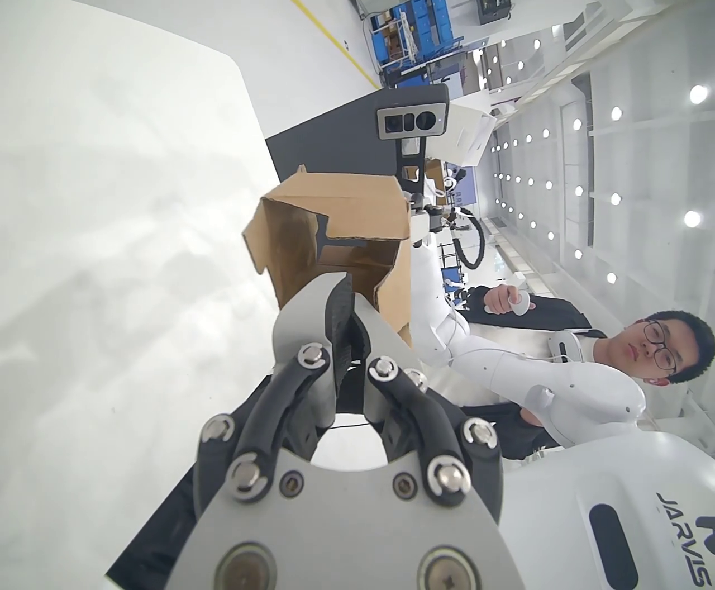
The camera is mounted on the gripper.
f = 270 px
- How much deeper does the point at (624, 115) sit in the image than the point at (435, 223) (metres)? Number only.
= 3.48
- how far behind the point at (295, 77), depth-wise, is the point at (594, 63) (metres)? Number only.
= 1.87
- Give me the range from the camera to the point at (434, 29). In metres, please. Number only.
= 4.79
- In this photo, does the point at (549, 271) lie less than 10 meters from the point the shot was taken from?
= Yes.
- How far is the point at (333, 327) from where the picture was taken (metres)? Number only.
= 0.11
